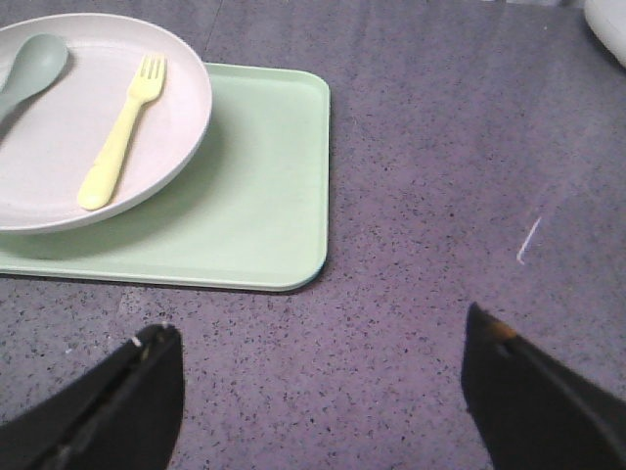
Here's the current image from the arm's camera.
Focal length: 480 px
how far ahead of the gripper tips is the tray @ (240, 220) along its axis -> I'd say 9.5 in.
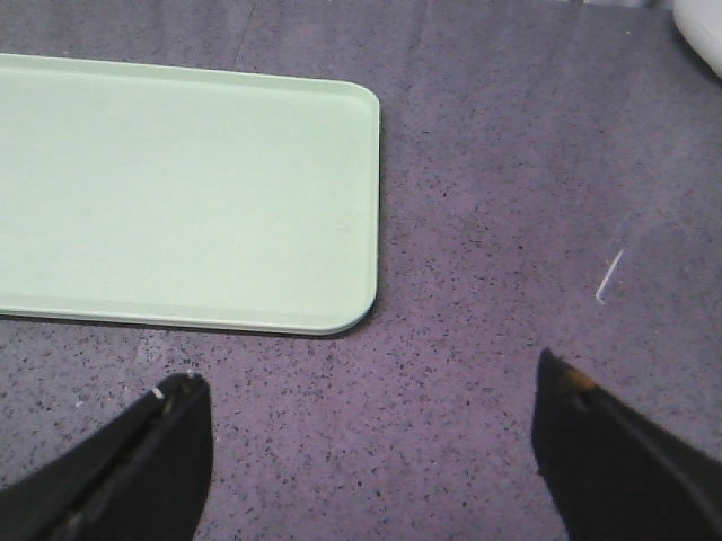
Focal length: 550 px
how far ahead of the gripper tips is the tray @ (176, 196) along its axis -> I'd say 11.1 in.
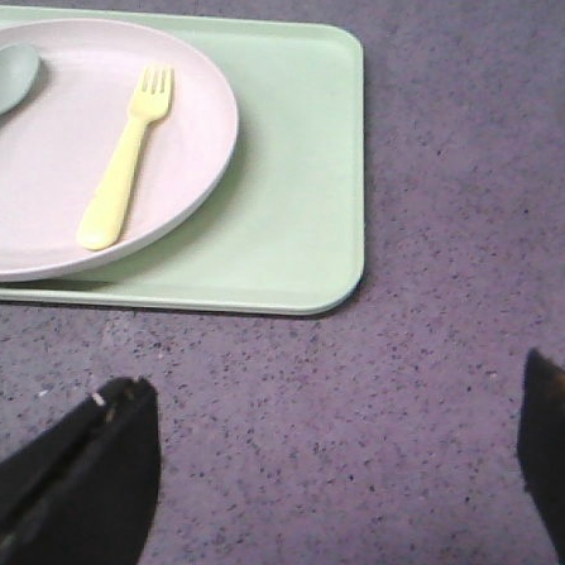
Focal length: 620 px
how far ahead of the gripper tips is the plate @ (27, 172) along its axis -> I'd say 10.8 in.
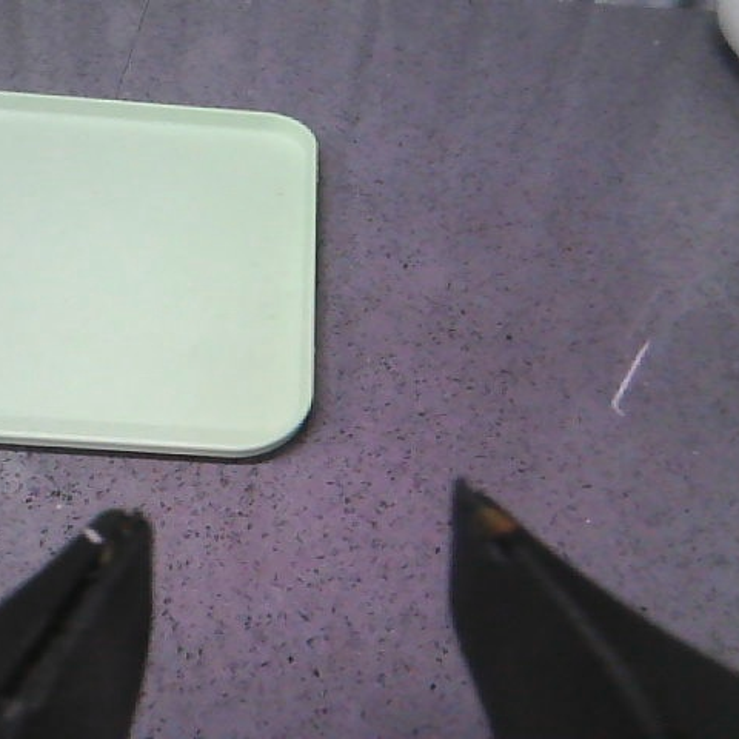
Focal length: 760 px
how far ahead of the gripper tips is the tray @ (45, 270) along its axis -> I'd say 11.2 in.
